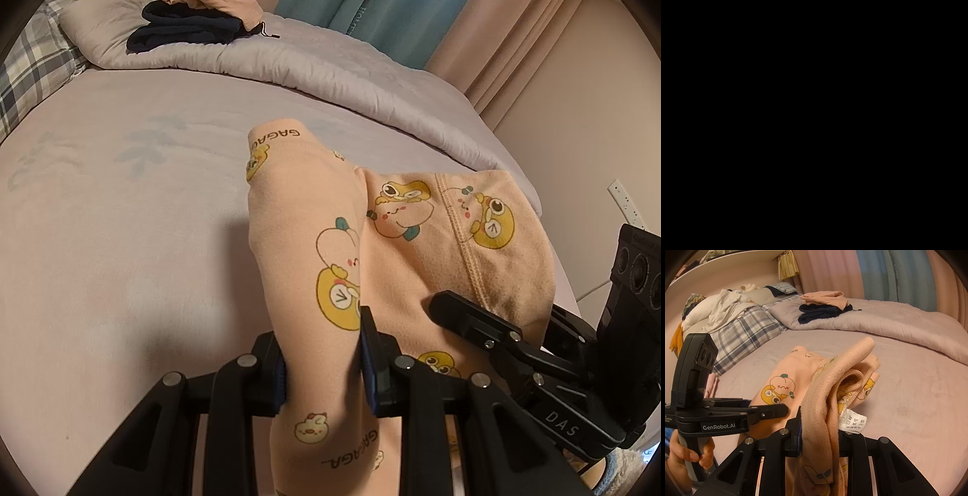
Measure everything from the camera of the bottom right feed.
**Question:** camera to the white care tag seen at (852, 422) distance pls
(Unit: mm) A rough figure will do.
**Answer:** 95

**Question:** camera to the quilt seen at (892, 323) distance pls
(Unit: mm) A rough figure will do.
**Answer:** 357

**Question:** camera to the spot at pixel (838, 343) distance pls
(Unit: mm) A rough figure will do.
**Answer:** 415

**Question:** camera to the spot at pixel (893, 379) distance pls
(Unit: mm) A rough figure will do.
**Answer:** 237

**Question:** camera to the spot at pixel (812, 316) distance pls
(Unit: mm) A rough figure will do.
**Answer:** 531

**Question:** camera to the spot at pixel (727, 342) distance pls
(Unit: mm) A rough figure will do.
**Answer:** 419

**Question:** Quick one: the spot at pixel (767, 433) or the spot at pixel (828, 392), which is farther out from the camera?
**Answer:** spot at pixel (767, 433)

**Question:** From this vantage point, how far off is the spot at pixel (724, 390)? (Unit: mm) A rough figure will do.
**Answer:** 338

